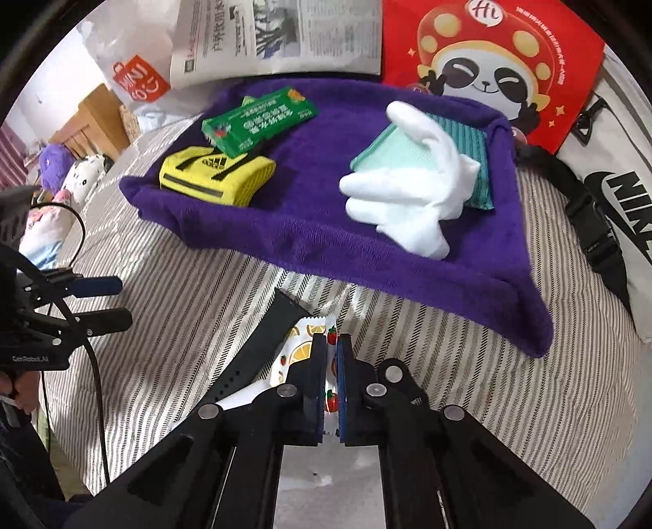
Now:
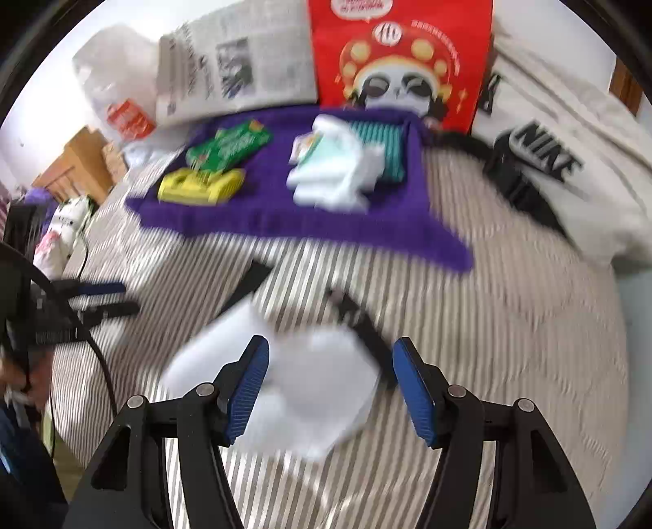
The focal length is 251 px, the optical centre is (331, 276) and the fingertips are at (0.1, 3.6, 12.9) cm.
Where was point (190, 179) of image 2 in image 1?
[200, 165]
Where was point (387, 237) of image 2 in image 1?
[469, 302]
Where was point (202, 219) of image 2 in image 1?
[210, 228]
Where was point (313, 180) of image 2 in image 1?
[379, 195]
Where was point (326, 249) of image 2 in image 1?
[384, 300]
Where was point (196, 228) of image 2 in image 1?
[202, 239]
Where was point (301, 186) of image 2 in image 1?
[358, 198]
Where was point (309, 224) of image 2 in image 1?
[365, 263]
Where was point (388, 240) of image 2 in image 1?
[470, 306]
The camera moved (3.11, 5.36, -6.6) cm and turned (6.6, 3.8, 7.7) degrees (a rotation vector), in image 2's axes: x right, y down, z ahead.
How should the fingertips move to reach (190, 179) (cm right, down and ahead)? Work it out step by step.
Same point in image 1: (200, 165)
Lens distortion: too large to triangulate
Depth: about 24.8 cm
Right of the camera: about -16.6 cm
Down from the camera: about -11.4 cm
From the fingertips = (right, down, depth) - fingertips = (-16.6, -11.4, 24.8) - (0.1, 3.6, 12.9) = (-16.7, -15.0, 11.9) cm
Is that point where the fingertips would close? no
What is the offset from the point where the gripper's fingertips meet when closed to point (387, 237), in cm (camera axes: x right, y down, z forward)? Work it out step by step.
Same point in image 1: (469, 302)
Lens distortion: large, but it has little effect on this depth
Without the rotation = (469, 302) rotated by (-6.6, -3.8, -7.7) degrees = (454, 313)
Disparity in y = 313 - 237 = 76 px
Pixels from centre = 313 - 276 = 37 px
Depth = (focal length * move down - pixels from centre * move ahead) / disparity = (251 * 5.36 - 37 * (-6.6)) / 76 = (1345.36 - (-244.2)) / 76 = 1589.56 / 76 = 20.9 cm
Right of the camera = (x - centre x) * depth / focal length = (387 - 331) * 20.9 / 251 = 4.7 cm
Down from the camera = (y - centre y) * depth / focal length = (237 - 276) * 20.9 / 251 = -3.2 cm
From the fingertips = (right, down, depth) - fingertips = (4.7, -3.2, 20.9) - (0.1, 3.6, 12.9) = (4.6, -6.8, 8.0) cm
Is that point where the fingertips would close? no
